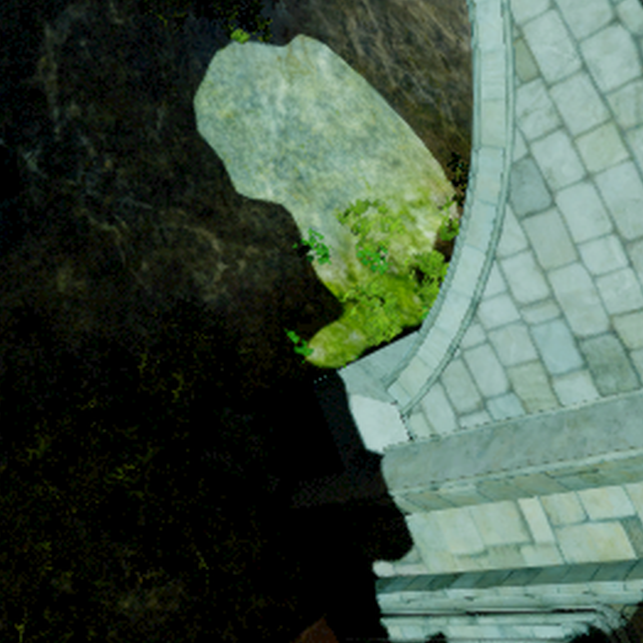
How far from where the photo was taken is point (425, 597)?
927 cm

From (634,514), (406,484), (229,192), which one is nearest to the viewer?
(634,514)

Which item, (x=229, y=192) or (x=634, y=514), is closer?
(x=634, y=514)

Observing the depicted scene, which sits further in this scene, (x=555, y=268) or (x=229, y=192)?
(x=229, y=192)

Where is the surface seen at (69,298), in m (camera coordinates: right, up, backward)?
(-3.12, 0.33, -9.67)

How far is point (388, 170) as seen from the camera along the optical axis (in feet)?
45.5

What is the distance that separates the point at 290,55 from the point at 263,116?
1.59 metres

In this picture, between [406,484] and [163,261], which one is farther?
[163,261]

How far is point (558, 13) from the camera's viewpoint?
7.02 meters

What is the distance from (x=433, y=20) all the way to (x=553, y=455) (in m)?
12.5

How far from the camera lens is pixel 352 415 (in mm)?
9417

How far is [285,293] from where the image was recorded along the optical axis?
38.0ft

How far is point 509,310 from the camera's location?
27.3ft

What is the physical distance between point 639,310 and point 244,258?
5698mm

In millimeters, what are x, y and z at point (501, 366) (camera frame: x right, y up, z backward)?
(1862, -398, -8565)

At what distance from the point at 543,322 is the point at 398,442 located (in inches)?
89.0

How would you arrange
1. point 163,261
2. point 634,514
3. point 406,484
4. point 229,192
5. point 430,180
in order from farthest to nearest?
point 430,180 > point 229,192 > point 163,261 > point 406,484 > point 634,514

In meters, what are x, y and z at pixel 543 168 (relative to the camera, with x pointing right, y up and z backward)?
(2.14, 1.52, -7.59)

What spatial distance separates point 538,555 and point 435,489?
3.84ft

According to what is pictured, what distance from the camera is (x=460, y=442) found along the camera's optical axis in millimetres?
8664

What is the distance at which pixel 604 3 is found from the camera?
6.73 metres

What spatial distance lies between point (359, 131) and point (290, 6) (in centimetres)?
271

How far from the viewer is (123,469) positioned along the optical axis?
9.16 meters
